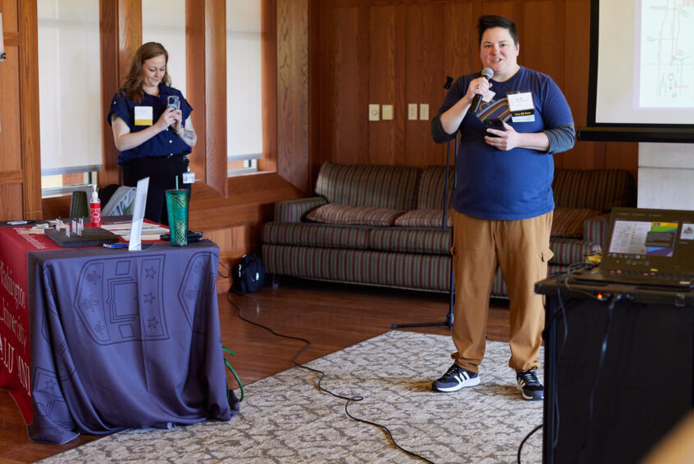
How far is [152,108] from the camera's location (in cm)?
545

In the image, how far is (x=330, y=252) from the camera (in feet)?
22.9

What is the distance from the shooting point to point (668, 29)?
422 centimetres

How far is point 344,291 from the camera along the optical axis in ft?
23.2

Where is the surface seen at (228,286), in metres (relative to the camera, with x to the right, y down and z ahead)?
(-0.90, 0.42, 6.99)

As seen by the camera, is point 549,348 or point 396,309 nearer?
point 549,348

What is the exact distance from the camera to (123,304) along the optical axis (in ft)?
12.0

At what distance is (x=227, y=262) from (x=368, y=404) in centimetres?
318

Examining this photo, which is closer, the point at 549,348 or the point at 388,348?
the point at 549,348

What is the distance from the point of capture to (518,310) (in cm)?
413

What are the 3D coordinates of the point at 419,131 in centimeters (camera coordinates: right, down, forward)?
(60, -83, 764)

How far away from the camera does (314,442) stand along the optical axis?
3627mm

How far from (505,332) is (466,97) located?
2.16 m

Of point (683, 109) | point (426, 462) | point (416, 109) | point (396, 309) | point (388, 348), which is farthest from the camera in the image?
point (416, 109)

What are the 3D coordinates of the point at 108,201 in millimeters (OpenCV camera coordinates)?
(-1400, -181, 5370)

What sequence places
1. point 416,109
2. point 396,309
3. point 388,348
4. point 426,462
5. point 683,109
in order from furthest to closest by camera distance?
point 416,109
point 396,309
point 388,348
point 683,109
point 426,462

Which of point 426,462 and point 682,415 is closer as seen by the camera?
point 682,415

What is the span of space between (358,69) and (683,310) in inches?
223

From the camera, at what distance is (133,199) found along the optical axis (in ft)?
16.8

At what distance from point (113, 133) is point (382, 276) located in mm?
2239

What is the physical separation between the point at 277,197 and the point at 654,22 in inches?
156

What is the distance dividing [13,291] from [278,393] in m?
1.28

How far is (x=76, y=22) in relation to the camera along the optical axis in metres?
5.83
